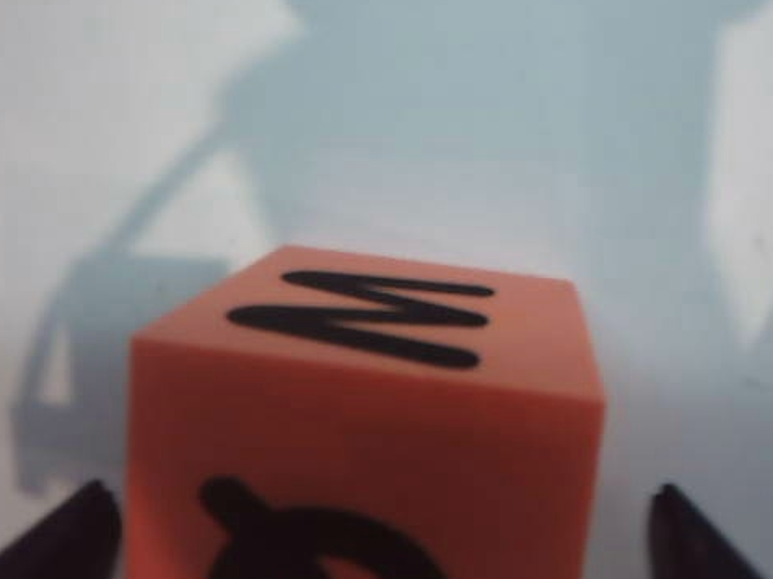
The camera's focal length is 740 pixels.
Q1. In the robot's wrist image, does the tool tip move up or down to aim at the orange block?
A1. up

